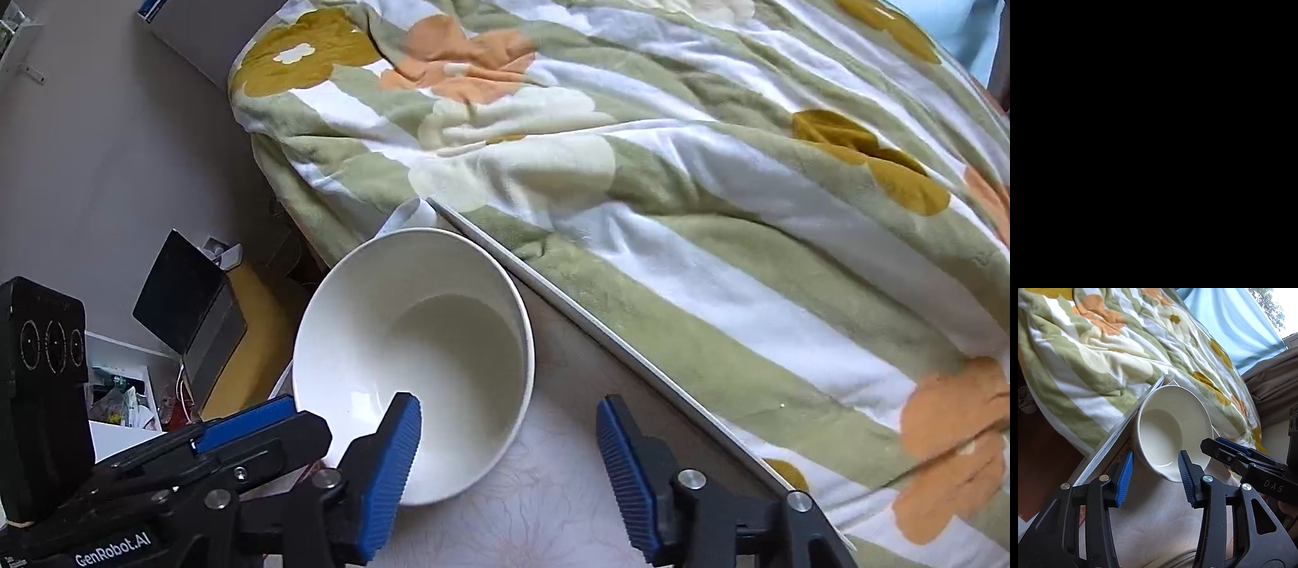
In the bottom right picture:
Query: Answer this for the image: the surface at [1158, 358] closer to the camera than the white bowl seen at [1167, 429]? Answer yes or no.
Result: no
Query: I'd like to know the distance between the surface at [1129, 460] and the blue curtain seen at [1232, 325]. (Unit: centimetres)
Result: about 129.6 cm
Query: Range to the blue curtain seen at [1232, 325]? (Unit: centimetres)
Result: about 75.8 cm
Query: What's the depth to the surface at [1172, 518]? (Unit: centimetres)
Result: about 18.3 cm
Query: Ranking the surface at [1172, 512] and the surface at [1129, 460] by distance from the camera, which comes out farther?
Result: the surface at [1172, 512]
